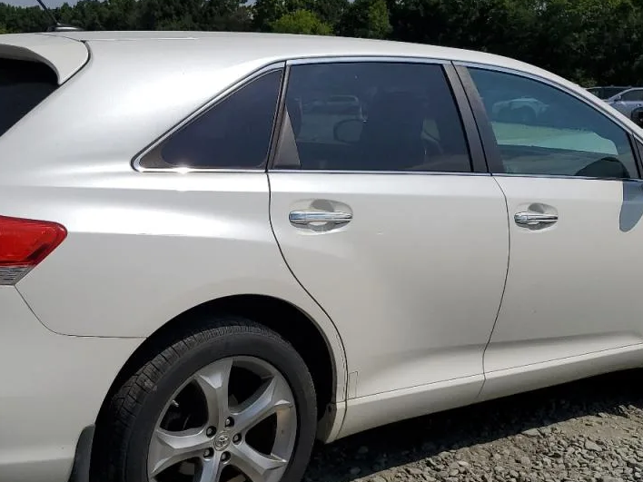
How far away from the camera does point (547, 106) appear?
13.6 ft

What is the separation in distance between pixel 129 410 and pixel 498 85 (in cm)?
209

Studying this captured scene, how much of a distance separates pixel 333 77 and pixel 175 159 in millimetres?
798

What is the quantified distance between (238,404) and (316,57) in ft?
4.12

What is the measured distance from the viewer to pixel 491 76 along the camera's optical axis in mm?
3919

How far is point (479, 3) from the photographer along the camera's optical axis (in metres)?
79.6

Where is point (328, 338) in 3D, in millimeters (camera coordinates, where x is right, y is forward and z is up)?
(22, 3175, -325)

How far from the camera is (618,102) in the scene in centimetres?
3221

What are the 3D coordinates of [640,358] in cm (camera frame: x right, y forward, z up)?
(146, 441, -54)

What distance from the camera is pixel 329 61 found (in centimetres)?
345

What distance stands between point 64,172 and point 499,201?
1701 millimetres

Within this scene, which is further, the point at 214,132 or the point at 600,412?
the point at 600,412

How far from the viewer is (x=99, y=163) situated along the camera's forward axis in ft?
9.04

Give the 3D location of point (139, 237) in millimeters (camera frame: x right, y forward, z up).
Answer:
(-520, 2700, 10)

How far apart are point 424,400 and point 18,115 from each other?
1.78m

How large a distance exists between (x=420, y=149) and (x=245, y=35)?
2.54 ft

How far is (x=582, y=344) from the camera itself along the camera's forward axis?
4.11m

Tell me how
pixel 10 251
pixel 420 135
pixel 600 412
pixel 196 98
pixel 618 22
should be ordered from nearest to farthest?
pixel 10 251 < pixel 196 98 < pixel 420 135 < pixel 600 412 < pixel 618 22

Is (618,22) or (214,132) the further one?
(618,22)

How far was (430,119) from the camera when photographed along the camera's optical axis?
365 cm

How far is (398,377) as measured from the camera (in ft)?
11.3

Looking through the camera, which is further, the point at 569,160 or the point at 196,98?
the point at 569,160

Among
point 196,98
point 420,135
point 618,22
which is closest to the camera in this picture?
point 196,98
